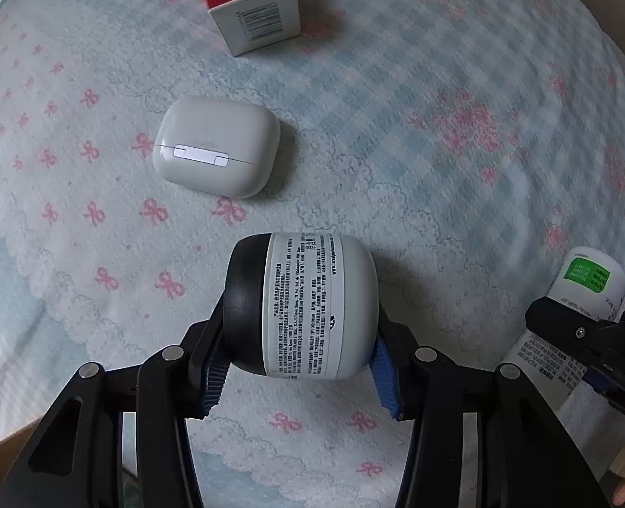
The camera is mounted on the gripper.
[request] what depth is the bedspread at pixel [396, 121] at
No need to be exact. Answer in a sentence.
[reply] From where the picture was taken, the bedspread at pixel [396, 121] is about 13 centimeters away.
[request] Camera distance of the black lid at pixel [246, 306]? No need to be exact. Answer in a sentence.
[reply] Along the camera's viewing axis, the black lid at pixel [246, 306] is 9 centimeters out.
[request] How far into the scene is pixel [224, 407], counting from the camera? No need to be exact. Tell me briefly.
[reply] Judging by eye, pixel [224, 407] is 13 centimeters from the camera.
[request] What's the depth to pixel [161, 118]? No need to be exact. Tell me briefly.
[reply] Judging by eye, pixel [161, 118] is 13 centimeters from the camera.
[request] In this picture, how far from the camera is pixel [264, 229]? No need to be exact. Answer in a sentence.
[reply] From where the picture was taken, pixel [264, 229] is about 13 centimeters away.
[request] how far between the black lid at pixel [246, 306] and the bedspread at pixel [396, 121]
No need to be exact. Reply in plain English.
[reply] Straight-line distance, the black lid at pixel [246, 306] to the bedspread at pixel [396, 121]: 11 centimeters.
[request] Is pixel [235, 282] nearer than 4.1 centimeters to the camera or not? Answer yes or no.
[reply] No
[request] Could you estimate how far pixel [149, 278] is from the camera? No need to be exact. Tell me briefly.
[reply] The camera is separated from pixel [149, 278] by 13 centimeters.
